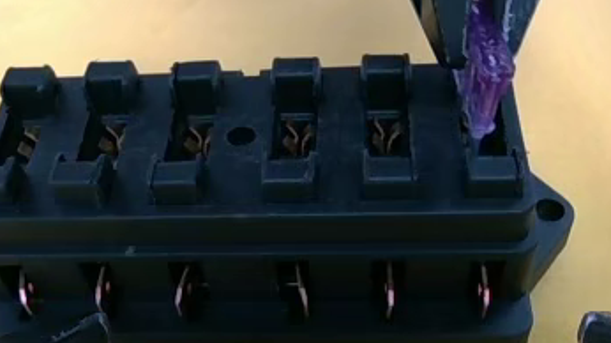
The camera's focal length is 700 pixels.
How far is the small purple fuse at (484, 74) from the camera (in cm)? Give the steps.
Actual size ≈ 1.7 cm
Edge pixels: (471, 136), (495, 24)
Size in pixels = √((495 − 471)² + (136 − 24)²) = 115 px
Depth = focal length × actual size / size in pixels = 700 × 1.7 / 115 = 10.3 cm
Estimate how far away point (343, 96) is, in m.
0.121
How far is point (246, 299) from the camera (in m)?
0.120
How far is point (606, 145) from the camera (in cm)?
14.6
